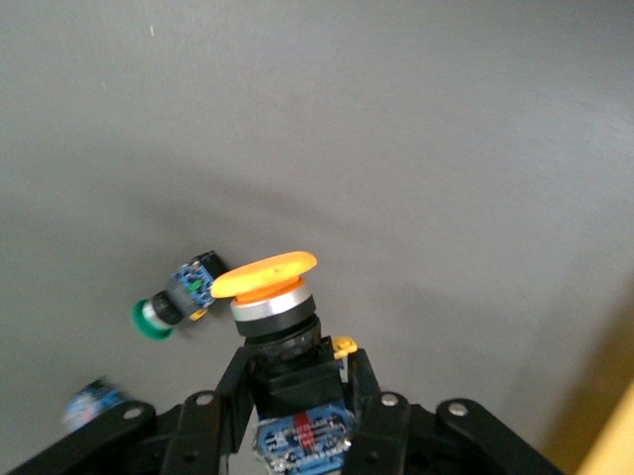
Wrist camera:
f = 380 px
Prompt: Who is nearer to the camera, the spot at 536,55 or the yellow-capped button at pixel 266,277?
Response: the yellow-capped button at pixel 266,277

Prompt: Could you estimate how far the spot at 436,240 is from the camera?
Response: 28 cm

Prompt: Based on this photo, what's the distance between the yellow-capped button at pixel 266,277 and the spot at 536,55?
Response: 24 cm

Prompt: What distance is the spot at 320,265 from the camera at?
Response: 30 cm

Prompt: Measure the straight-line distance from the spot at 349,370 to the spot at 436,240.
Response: 16 cm

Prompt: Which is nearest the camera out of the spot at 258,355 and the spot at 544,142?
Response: the spot at 258,355

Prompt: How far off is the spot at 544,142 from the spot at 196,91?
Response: 25 cm

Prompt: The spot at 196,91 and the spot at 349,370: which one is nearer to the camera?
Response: the spot at 349,370

